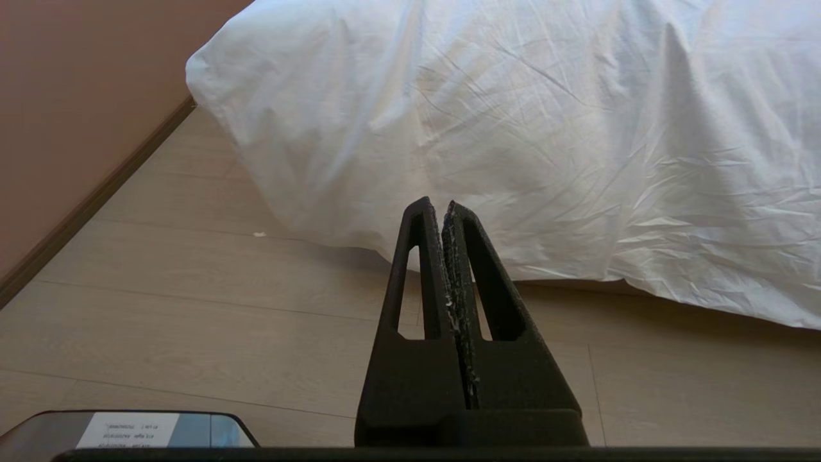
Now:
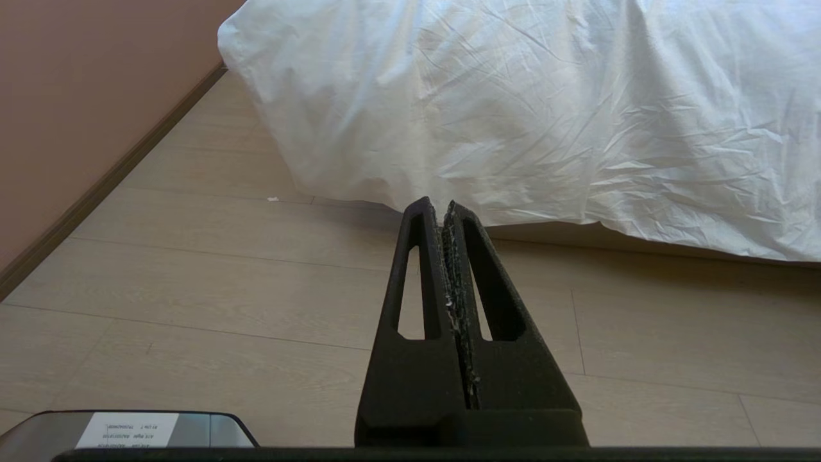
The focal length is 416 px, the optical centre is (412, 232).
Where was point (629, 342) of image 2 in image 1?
[655, 409]
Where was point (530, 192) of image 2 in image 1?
[546, 250]
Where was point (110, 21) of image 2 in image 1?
[82, 41]
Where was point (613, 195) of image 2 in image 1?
[641, 252]
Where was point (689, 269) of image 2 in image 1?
[717, 318]
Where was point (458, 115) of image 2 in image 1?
[464, 164]
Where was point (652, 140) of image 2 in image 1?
[691, 196]
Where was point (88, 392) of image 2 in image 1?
out of view
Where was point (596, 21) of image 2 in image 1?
[628, 60]
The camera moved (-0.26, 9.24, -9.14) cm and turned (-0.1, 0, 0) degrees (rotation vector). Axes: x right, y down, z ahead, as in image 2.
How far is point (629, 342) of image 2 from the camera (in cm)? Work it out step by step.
Match in image 1: (655, 409)
Lens distortion: small
Without the rotation = (655, 409) rotated by (0.1, 0, 0) degrees = (655, 408)
Disparity in y = 408 - 342 = 66 px
Pixels from centre = 408 - 232 = 176 px
Depth = (focal length * move down - pixels from centre * move ahead) / disparity = (416 * 9.24 - 176 * (-9.14)) / 66 = (3843.84 - (-1608.64)) / 66 = 5452.48 / 66 = 82.6 cm
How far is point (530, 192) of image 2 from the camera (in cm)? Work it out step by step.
Match in image 1: (546, 250)
Lens distortion: small
Without the rotation = (546, 250) rotated by (0.1, 0, 0) degrees = (546, 249)
Disparity in y = 249 - 192 = 57 px
Pixels from centre = 249 - 232 = 17 px
Depth = (focal length * move down - pixels from centre * move ahead) / disparity = (416 * 9.24 - 17 * (-9.14)) / 57 = (3843.84 - (-155.38)) / 57 = 3999.22 / 57 = 70.2 cm
